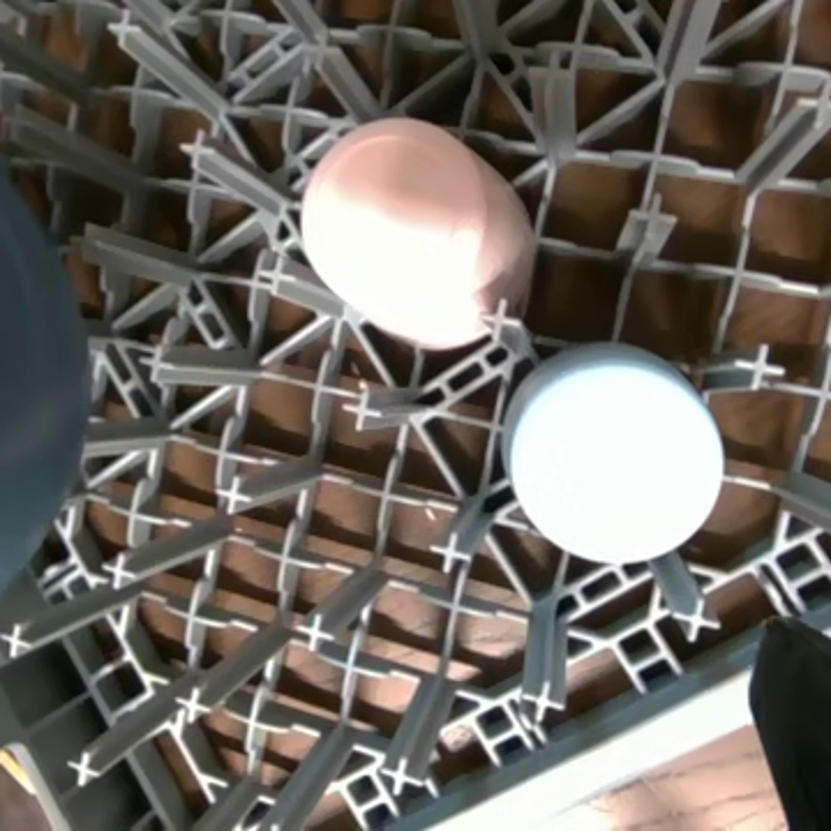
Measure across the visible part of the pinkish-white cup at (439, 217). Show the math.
Real size: about 5.8 cm
Opposite edges: (351, 306), (490, 167)
Size in the image = sqrt((490 - 351)^2 + (306 - 167)^2) = 197 px
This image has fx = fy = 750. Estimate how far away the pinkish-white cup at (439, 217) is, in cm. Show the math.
Depth = focal length * real size / size in the image = 750 * 5.8 / 197 = 22.1 cm
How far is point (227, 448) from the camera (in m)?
0.329
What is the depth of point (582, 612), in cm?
29.8
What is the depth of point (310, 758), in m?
0.302
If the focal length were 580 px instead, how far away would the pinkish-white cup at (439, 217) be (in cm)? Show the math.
Depth = focal length * real size / size in the image = 580 * 5.8 / 197 = 17.1 cm
